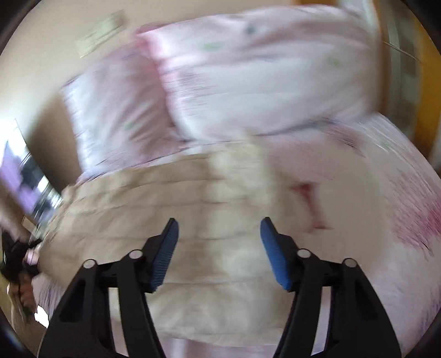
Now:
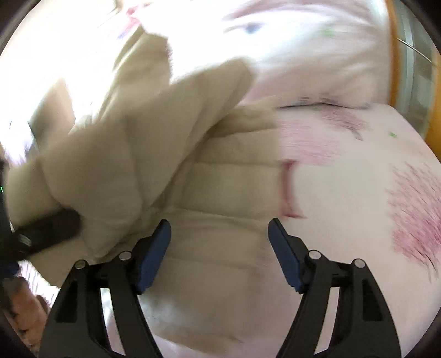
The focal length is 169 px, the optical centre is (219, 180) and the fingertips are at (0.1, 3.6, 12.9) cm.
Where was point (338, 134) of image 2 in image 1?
[343, 152]
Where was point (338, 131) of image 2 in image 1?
[342, 149]
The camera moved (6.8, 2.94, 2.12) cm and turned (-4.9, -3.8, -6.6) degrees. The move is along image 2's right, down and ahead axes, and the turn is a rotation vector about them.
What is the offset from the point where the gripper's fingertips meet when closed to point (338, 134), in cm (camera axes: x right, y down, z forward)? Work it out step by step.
In image 1: (343, 152)
Lens distortion: too large to triangulate
Depth ≈ 22.8 cm
Right of the camera ≈ 20.1 cm
Down from the camera ≈ -7.8 cm
Offset = (right, down, depth) - fingertips = (20.1, -7.8, 22.8) - (0.1, 3.6, 12.9) = (20.0, -11.4, 9.9) cm
If I closed now, would that point be between the fingertips? no
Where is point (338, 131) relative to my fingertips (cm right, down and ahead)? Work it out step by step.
In image 1: (342, 149)
Lens distortion: too large to triangulate
Depth ≈ 23.4 cm
Right of the camera ≈ 20.8 cm
Down from the camera ≈ -8.6 cm
Offset = (right, down, depth) - fingertips = (20.8, -8.6, 23.4) - (0.1, 3.6, 12.9) = (20.7, -12.2, 10.5) cm
If I closed now, would that point be between the fingertips? no
